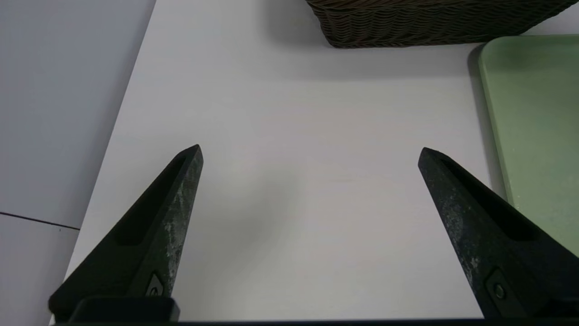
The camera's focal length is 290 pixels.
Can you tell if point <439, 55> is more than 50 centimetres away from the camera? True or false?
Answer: False
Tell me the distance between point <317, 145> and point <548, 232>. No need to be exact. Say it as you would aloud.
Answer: Twenty-two centimetres
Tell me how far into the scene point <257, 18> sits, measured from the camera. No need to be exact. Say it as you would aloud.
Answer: Forty centimetres
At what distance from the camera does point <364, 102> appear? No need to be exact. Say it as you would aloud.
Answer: Thirty-three centimetres
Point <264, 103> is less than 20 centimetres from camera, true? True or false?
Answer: False
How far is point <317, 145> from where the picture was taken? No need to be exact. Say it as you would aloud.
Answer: Thirty-two centimetres
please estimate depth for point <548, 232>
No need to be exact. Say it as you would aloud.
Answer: Twenty-six centimetres
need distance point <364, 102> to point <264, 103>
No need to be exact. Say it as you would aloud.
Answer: Twelve centimetres
